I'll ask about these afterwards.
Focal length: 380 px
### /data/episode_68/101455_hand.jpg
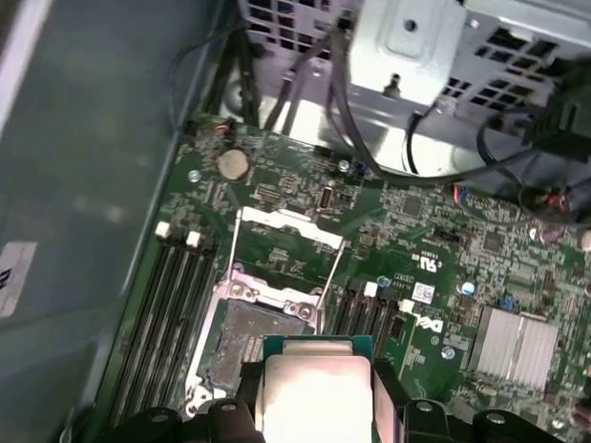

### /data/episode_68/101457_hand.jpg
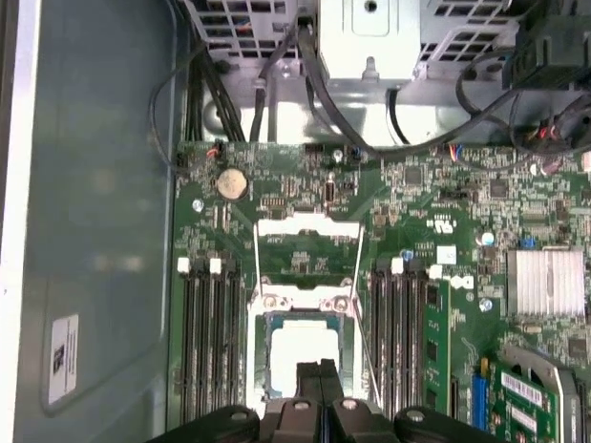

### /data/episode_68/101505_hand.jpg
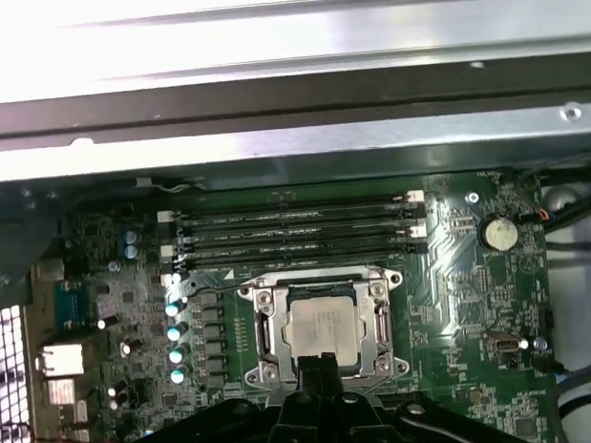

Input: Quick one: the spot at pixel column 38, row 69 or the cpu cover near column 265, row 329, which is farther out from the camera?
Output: spot at pixel column 38, row 69
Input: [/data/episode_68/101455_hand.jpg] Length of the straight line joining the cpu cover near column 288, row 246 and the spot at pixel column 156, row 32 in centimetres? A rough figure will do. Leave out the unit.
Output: 14
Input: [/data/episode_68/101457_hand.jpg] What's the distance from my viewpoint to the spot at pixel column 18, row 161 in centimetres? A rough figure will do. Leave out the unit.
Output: 11
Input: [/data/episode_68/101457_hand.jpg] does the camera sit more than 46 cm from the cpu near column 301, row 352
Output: No.
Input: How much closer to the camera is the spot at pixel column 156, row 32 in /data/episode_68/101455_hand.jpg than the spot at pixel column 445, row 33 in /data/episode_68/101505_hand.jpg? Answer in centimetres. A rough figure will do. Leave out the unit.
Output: 7
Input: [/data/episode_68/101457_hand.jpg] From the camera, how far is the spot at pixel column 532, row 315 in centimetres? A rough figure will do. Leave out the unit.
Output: 25
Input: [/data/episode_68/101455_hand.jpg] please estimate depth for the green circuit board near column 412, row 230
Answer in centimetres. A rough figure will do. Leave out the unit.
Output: 25
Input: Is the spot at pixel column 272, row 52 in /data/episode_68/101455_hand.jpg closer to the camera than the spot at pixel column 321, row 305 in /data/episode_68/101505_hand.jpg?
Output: No.
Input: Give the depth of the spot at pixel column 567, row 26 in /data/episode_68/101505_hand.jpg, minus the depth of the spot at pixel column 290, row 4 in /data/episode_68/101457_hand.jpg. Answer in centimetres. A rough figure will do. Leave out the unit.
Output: 5
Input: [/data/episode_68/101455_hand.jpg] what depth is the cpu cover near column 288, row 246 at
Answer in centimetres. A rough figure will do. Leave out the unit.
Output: 25
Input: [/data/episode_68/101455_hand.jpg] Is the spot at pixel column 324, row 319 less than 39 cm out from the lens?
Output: Yes.
